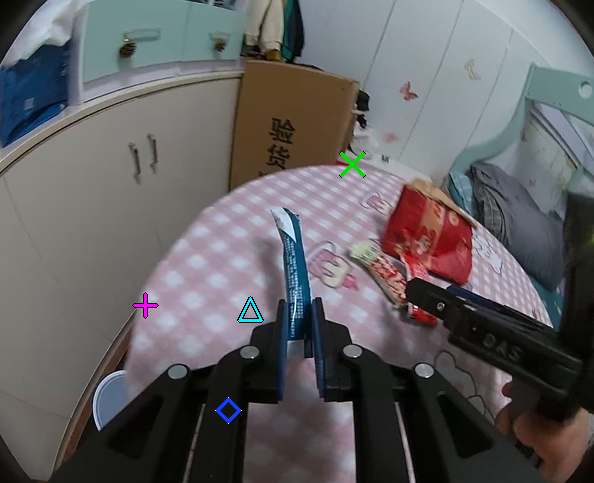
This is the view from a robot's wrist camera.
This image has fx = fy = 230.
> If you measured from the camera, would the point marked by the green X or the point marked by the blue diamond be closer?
Going with the point marked by the blue diamond.
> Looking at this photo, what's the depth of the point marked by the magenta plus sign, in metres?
Maybe 0.133 m.
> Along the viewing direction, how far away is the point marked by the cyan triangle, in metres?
Estimated at 0.152 m.
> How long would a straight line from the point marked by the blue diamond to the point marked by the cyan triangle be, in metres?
roughly 0.102 m
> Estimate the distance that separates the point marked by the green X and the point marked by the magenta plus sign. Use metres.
It comes to 1.287 m.
